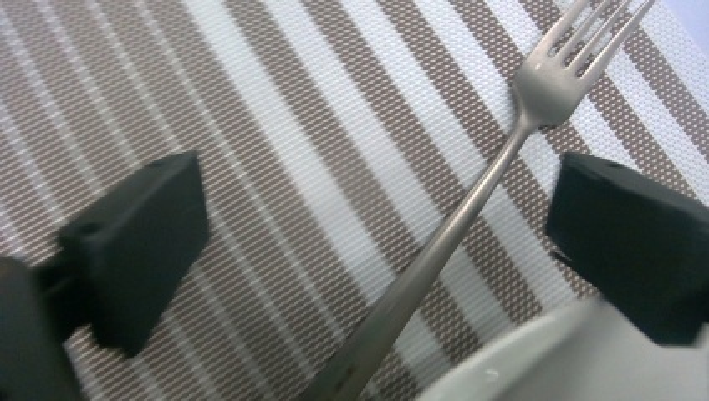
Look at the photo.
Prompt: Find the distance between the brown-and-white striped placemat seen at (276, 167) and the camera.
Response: 11.4 centimetres

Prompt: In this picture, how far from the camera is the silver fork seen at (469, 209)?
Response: 11.5 centimetres

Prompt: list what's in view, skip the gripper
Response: A metal fork, a striped woven mat, and part of a white dish.

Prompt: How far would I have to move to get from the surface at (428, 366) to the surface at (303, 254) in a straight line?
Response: 5.1 centimetres

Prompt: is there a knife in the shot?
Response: No, no knife in view.

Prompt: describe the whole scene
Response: A metal fork lies diagonally on a brown-and-white striped woven surface, with its tines toward the top right. The curved rim of a white dish shows at the bottom right. Dark gripper fingers come in from the left and right, and neither is holding the fork.

